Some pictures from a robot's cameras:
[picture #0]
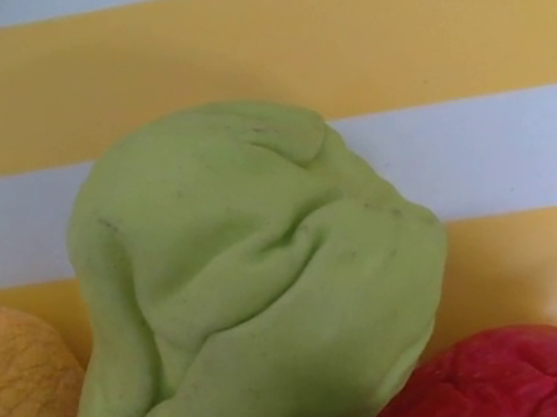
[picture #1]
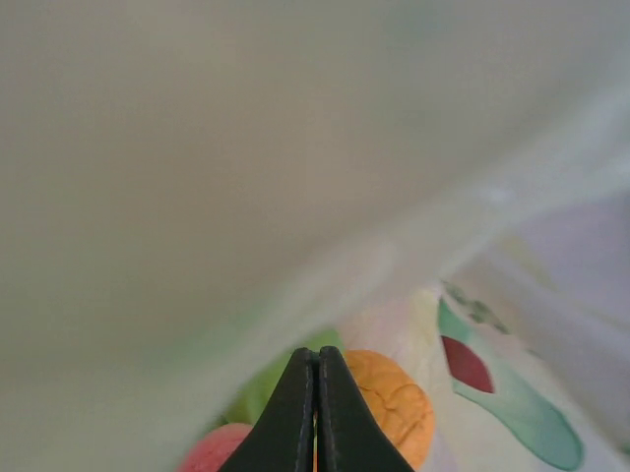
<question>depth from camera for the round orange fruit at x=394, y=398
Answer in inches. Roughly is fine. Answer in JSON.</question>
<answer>{"estimate_in": 8}</answer>
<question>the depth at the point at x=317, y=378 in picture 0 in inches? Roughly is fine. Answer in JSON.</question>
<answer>{"estimate_in": 4}</answer>
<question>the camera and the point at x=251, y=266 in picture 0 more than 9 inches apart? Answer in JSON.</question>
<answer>{"estimate": false}</answer>
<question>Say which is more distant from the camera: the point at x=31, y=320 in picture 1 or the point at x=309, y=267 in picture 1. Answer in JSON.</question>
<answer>{"estimate": "point at x=309, y=267 in picture 1"}</answer>
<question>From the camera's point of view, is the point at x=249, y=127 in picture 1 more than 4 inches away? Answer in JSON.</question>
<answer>{"estimate": true}</answer>
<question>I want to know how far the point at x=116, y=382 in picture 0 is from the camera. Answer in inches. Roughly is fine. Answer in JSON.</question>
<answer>{"estimate_in": 4}</answer>
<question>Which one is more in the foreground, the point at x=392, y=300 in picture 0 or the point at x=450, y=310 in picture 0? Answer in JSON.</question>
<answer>{"estimate": "point at x=392, y=300 in picture 0"}</answer>
